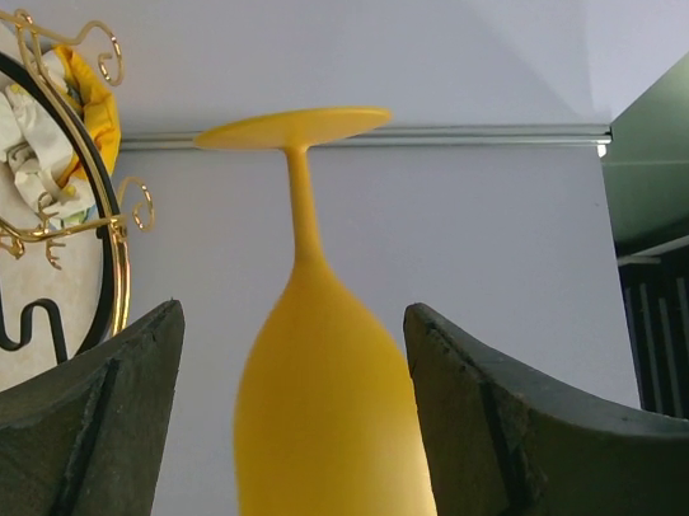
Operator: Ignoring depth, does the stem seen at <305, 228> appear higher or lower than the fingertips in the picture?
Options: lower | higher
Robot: higher
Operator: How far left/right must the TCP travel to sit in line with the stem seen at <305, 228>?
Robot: 0.4 centimeters to the right.
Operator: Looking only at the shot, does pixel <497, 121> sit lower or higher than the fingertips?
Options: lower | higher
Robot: higher
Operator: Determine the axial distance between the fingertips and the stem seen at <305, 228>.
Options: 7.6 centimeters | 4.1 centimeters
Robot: 4.1 centimeters
